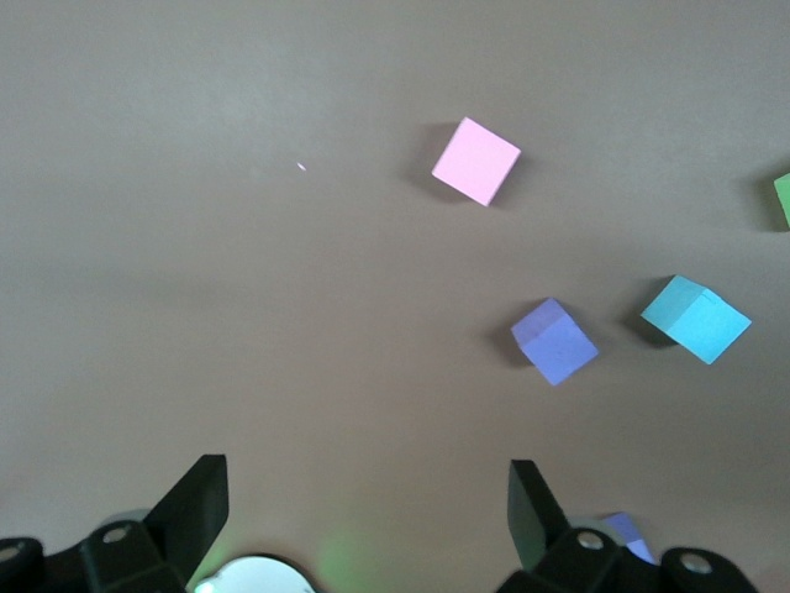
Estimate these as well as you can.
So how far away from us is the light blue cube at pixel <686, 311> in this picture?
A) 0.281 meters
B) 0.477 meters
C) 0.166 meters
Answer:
B
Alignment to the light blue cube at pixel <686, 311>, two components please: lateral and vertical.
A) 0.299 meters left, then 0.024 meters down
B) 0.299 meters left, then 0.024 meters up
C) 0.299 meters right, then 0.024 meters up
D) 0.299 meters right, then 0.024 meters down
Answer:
C
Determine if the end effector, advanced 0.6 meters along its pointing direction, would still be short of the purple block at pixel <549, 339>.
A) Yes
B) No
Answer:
B
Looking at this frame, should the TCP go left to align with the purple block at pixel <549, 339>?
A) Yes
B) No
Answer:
B
